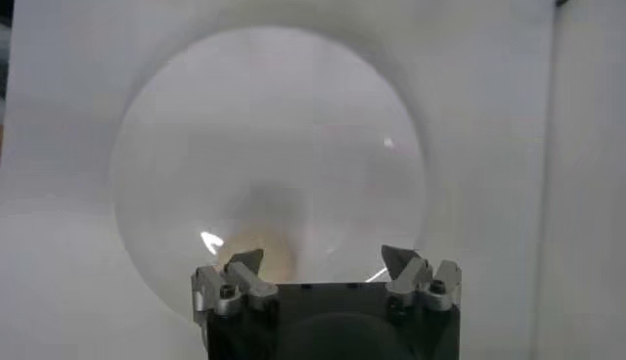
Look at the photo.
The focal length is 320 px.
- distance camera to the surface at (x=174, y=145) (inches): 13.0
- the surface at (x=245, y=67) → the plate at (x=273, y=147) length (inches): 3.4
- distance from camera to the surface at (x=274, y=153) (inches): 13.8
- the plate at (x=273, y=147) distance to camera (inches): 13.8
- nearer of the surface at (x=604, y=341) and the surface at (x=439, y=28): surface at (x=604, y=341)
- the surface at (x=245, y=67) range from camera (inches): 13.1
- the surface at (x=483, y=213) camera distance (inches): 15.3
